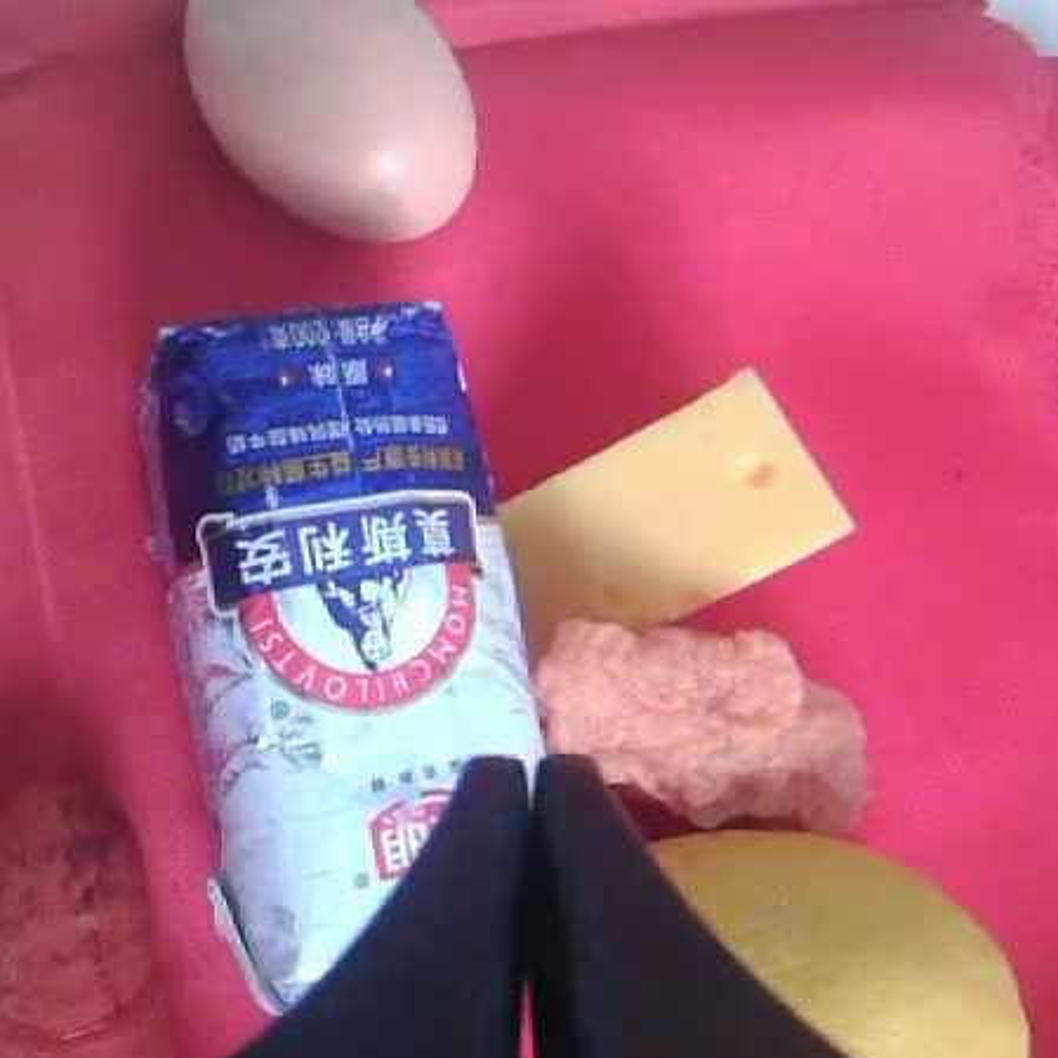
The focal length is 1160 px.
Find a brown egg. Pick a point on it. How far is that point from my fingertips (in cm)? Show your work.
Where the fingertips would meet: pixel (518, 827), depth ≈ 12.0 cm
Brown egg: pixel (335, 100), depth ≈ 18.9 cm
Forward = object depth − fingertip depth = 18.9 − 12.0 = 6.9 cm
Right of the fingertips ≈ -3.0 cm
Down from the fingertips ≈ -10.0 cm
Total distance = √(forward² + right² + down²) = √(6.9² + (-3.0)² + (-10.0)²) = 12.5 cm
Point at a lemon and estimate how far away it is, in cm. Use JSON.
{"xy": [865, 948], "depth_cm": 17.1}
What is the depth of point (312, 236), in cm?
21.7
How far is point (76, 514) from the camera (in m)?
0.197
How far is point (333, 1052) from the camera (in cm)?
6.7
